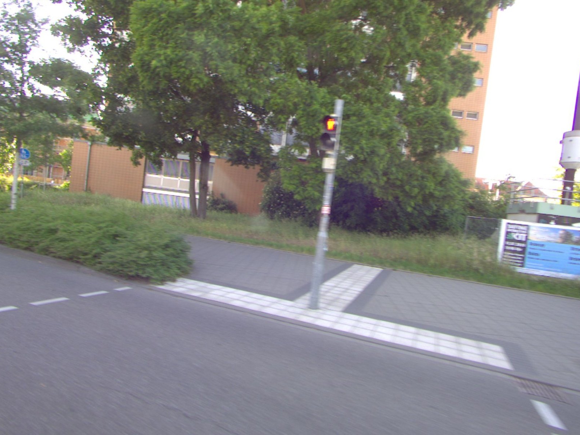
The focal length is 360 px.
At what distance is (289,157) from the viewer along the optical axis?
13119mm

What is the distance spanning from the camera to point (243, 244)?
43.1 feet

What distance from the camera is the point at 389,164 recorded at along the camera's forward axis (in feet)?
46.3

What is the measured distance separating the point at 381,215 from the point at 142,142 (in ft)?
42.4

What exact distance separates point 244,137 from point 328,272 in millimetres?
5605

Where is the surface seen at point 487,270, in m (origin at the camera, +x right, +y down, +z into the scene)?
(6.33, 1.63, 11.21)

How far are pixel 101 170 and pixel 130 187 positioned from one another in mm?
2851

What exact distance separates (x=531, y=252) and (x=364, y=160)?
21.8 feet

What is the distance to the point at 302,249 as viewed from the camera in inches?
505

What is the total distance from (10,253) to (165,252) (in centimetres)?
374

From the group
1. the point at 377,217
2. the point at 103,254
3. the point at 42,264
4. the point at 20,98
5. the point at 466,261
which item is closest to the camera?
the point at 103,254

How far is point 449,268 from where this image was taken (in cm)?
1156

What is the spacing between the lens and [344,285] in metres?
8.23

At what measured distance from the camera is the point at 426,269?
448 inches

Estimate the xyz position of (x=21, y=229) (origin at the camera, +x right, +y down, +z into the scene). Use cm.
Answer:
(-580, 25, 792)

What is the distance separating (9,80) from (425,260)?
484 inches

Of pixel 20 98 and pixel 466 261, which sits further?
pixel 466 261

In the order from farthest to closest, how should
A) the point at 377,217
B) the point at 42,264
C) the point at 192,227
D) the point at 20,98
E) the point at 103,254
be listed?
the point at 377,217 > the point at 192,227 > the point at 20,98 > the point at 42,264 > the point at 103,254

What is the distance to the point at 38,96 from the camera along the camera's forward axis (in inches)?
367

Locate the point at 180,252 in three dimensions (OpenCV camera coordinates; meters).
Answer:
(-2.34, 0.73, 7.71)

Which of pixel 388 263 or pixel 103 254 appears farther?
pixel 388 263

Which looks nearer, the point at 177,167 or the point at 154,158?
the point at 154,158

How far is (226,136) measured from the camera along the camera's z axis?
41.2ft
